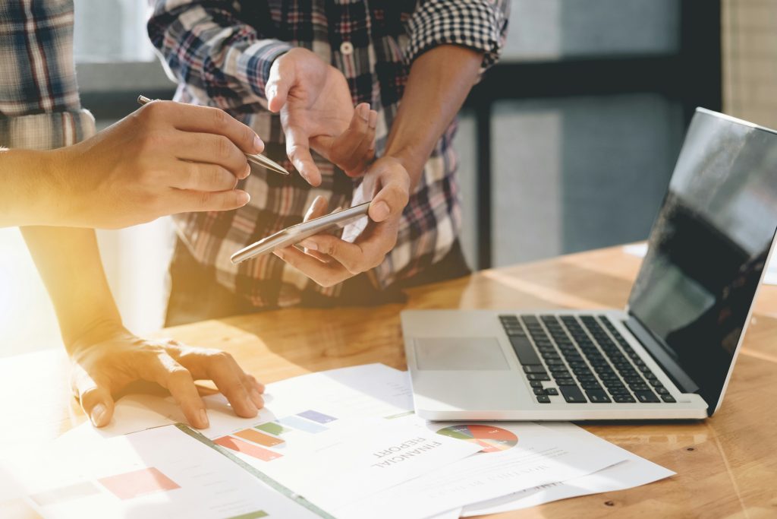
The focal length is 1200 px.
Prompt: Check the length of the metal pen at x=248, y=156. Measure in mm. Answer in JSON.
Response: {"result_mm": 134}

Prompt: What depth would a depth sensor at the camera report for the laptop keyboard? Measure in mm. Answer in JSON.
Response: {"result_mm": 1058}

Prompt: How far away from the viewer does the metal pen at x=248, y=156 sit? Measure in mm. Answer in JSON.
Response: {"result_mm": 942}

